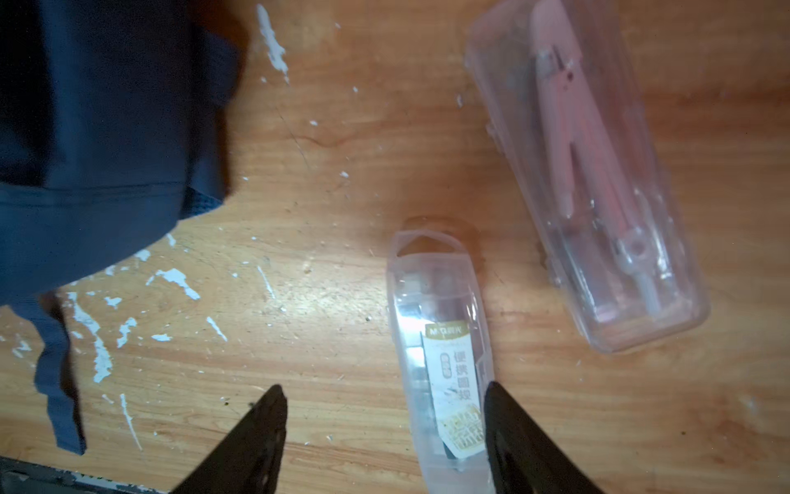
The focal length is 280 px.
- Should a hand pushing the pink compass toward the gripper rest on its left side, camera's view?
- No.
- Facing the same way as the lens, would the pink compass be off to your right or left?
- Right.
